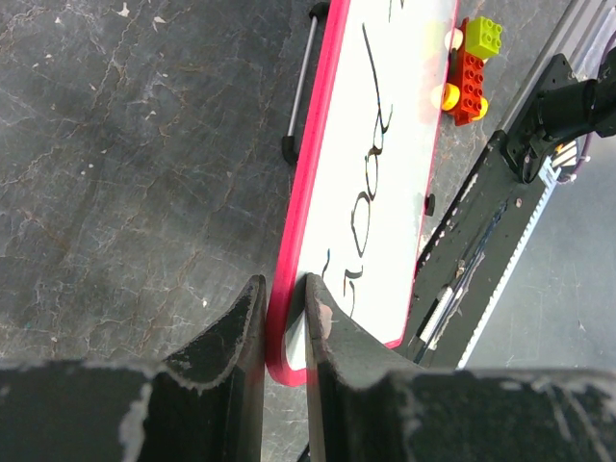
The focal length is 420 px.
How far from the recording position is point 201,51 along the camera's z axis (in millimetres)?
330

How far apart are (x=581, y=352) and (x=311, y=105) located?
2.153 feet

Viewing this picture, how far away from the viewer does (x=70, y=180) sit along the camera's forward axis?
28.0cm

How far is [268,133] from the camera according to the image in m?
0.36

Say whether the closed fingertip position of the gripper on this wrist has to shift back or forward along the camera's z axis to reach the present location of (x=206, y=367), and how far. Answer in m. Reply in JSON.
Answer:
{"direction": "back", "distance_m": 0.076}

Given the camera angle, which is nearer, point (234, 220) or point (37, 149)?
point (37, 149)

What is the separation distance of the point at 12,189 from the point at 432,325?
40.4cm

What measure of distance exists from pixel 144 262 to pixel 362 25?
0.746 ft

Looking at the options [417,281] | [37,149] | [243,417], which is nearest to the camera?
[243,417]

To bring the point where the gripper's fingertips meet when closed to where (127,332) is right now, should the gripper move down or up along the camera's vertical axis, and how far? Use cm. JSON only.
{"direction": "down", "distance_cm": 5.5}

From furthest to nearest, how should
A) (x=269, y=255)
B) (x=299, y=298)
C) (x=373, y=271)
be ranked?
(x=269, y=255), (x=373, y=271), (x=299, y=298)

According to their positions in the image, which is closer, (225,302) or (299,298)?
(299,298)

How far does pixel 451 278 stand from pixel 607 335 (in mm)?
363

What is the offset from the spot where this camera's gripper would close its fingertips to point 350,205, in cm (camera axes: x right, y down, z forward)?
(2.6, -3.0, 2.8)

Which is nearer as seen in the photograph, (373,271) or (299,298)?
(299,298)

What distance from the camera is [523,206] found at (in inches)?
21.48

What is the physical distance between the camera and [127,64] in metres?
0.30

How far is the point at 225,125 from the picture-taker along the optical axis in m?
0.34

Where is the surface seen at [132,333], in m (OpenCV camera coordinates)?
(-0.129, 0.075, 0.299)

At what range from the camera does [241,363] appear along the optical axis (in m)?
0.08

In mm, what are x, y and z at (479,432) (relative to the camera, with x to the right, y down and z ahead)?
(13, 15, 32)

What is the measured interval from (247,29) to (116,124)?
14.0 cm

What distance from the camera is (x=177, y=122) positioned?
0.32 meters

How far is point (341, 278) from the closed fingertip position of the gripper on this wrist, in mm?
36

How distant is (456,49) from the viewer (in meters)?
0.46

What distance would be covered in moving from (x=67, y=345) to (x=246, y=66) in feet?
0.84

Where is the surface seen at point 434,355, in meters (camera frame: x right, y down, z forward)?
(0.137, 0.135, 0.456)
